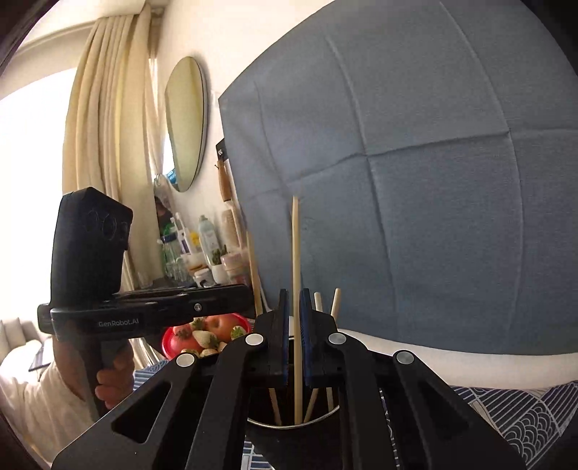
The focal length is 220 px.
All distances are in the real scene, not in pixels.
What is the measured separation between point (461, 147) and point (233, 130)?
1.647 ft

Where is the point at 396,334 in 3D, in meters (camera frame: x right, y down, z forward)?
(0.188, 0.162, 0.328)

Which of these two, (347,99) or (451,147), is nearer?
(451,147)

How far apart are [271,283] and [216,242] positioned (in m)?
0.26

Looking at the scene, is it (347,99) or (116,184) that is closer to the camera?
(347,99)

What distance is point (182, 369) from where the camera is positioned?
0.06 meters

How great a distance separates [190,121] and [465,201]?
0.81 meters

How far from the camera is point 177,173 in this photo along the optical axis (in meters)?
0.86

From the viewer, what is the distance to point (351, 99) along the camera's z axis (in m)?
0.27

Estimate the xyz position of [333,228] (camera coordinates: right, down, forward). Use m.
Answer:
(0.076, -0.021, 0.366)

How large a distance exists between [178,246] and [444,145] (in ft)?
3.20

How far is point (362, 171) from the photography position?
29.6 centimetres

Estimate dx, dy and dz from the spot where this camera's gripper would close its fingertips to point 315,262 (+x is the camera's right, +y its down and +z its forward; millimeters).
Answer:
(52, 5, 293)

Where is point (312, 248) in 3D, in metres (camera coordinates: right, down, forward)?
(0.046, 0.015, 0.420)

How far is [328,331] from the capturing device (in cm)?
8.7

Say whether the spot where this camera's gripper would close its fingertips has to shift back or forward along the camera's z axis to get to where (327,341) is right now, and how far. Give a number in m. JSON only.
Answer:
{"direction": "back", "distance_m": 0.052}

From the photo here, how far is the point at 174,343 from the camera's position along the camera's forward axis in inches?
13.43

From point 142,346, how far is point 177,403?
0.76 meters

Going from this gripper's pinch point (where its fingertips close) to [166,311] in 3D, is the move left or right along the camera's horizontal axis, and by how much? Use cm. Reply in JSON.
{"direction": "left", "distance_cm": 7.0}

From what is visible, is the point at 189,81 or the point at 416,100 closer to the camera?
the point at 416,100

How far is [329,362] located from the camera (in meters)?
0.07

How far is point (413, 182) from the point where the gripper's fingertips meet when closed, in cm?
22.6

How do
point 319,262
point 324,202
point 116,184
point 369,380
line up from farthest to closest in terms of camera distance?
point 116,184 > point 319,262 > point 324,202 > point 369,380

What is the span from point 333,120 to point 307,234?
0.21m

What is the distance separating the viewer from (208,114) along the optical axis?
57.7 centimetres

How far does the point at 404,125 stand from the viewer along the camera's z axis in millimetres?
229

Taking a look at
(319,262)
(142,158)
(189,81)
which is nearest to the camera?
(319,262)
